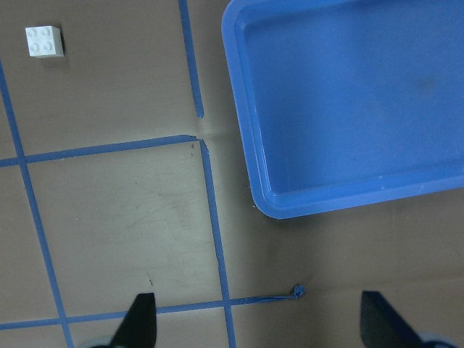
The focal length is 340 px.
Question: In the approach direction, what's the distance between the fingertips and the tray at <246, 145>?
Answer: 24.7 centimetres.

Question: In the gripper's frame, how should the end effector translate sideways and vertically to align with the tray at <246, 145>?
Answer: Right: 0.3 centimetres, then up: 6.7 centimetres.

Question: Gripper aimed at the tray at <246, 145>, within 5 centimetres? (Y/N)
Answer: N.

